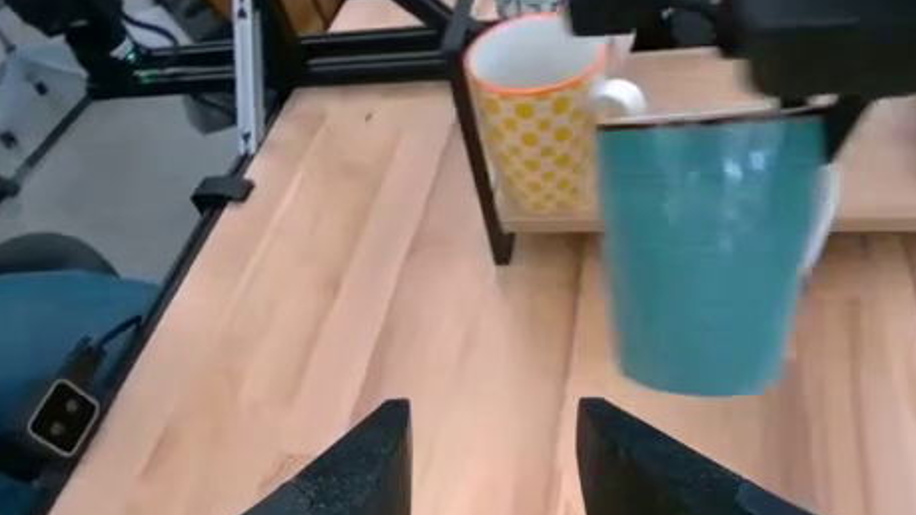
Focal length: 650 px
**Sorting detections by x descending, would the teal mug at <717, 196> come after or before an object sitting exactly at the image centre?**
before

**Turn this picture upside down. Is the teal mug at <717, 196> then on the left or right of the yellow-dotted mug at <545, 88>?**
left

